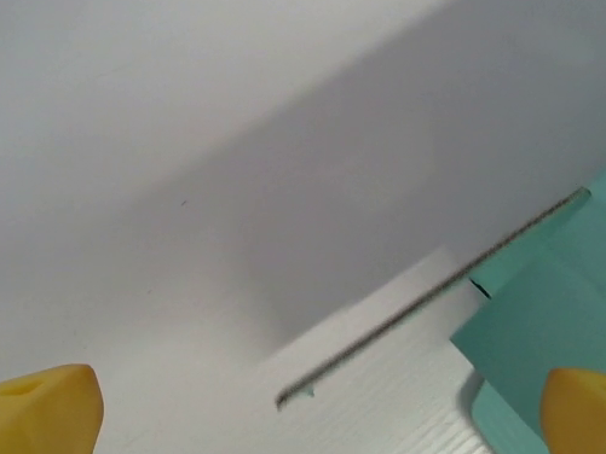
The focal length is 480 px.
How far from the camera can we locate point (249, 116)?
0.769 feet

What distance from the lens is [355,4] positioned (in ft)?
0.804

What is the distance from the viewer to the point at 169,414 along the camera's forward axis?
0.709 ft

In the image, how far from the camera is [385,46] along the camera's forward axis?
9.57 inches

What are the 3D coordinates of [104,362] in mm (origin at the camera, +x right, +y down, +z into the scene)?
(-89, 61, 217)

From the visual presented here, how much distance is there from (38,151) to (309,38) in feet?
0.469

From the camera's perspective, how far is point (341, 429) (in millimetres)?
219

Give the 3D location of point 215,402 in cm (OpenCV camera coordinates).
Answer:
(-3.9, 7.9, 21.8)

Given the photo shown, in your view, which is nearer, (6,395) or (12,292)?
(6,395)

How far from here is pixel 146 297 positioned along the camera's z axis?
22.1cm

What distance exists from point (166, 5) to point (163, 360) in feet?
0.572

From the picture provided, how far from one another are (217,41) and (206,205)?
8.4 centimetres

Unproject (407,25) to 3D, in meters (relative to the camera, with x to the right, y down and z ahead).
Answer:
(0.055, -0.107, 0.245)

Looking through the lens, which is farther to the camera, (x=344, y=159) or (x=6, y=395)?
(x=344, y=159)

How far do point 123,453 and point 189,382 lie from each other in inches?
1.60

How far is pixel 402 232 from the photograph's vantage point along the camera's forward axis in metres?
0.232

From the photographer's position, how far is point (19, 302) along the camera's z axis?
0.716 feet

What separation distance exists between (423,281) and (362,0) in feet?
0.492

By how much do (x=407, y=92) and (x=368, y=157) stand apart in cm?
4.1

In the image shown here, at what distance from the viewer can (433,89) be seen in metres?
0.242
